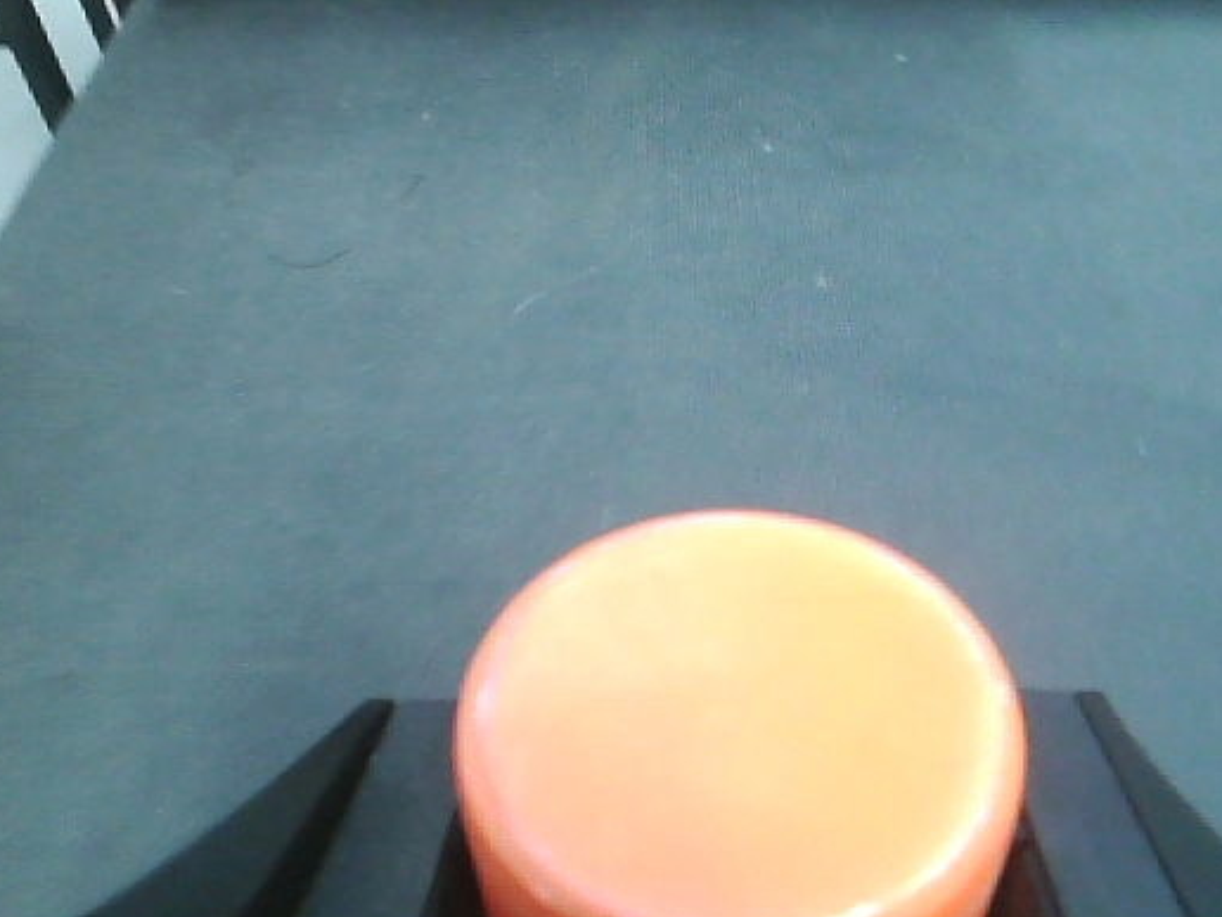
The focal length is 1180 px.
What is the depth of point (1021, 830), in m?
0.094
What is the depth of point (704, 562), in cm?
11.1
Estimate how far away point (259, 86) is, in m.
0.715
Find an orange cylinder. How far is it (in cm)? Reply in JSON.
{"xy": [744, 740], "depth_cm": 9.6}
